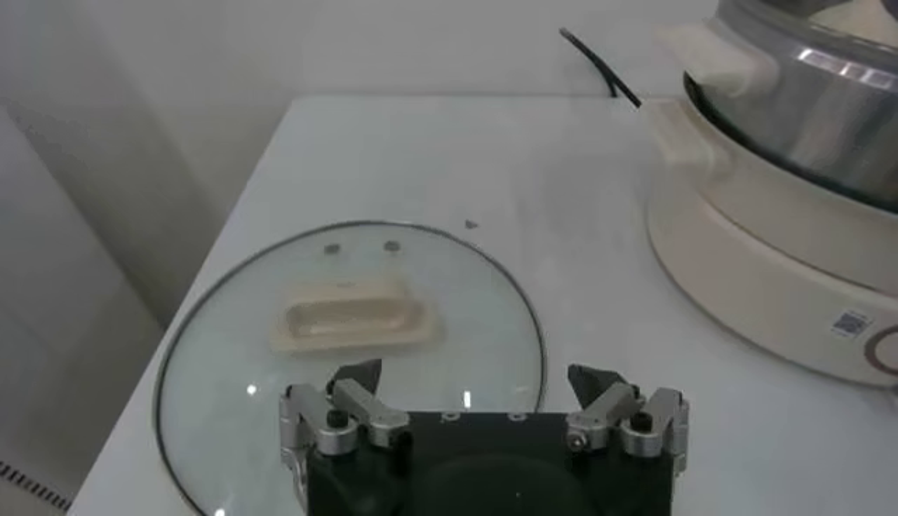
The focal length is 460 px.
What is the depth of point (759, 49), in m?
0.27
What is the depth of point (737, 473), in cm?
29.4
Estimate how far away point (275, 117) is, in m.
0.66
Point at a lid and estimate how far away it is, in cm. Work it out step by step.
Location: (463, 354)
Opposite edges: (156, 437), (513, 279)
Size in the image = √((513 - 156)² + (437 - 279)²) = 390 px
Real size ≈ 28.7 cm
Depth = focal length · real size / size in the image = 460 · 28.7 / 390 = 33.9 cm
